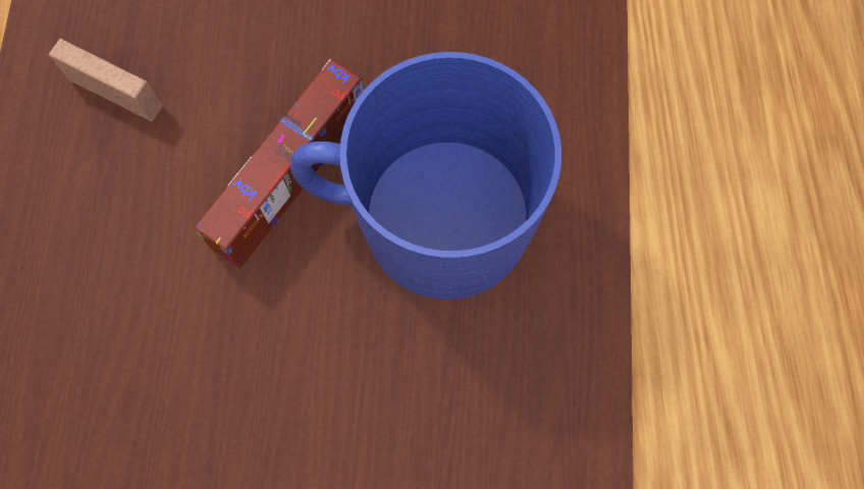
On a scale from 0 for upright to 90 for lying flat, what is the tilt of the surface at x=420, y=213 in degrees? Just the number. 90
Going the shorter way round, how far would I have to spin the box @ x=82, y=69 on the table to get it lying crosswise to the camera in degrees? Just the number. 28
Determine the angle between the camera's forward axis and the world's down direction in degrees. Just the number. 17
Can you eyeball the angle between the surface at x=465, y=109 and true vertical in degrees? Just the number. 3
